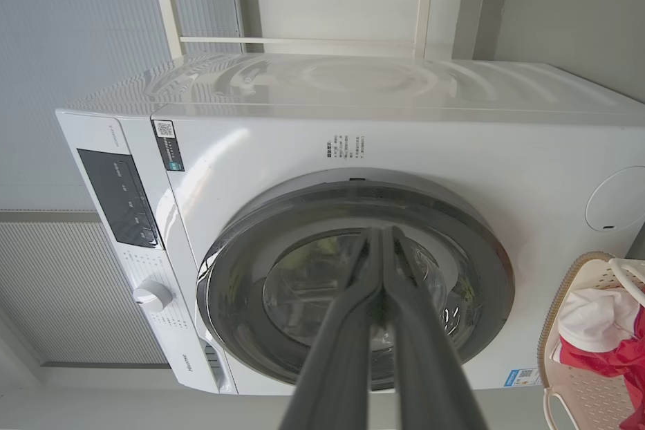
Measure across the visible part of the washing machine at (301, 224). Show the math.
True size: about 74.8 cm
Edges: (104, 224), (642, 224)
Size in the image = 642 - 104 = 538 px
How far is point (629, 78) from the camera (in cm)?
49.4
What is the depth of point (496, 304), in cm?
48.5
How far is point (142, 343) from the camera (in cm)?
156.0
